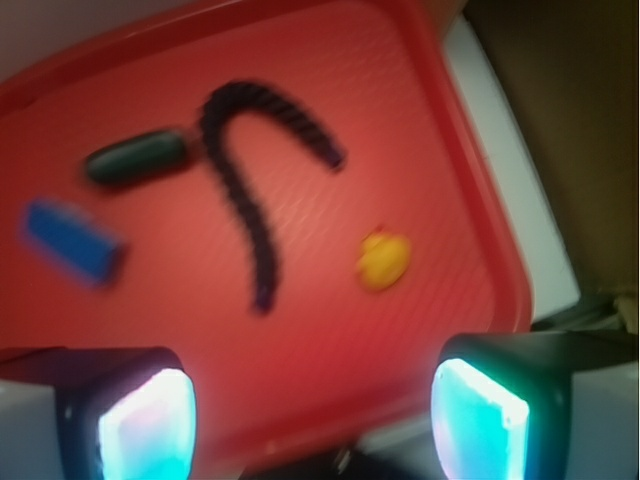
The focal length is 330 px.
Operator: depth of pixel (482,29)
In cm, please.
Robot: 22.9 centimeters.
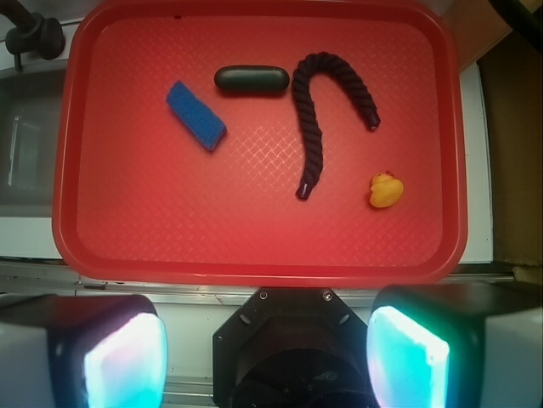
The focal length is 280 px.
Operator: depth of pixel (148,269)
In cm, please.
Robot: 26.7 centimeters.
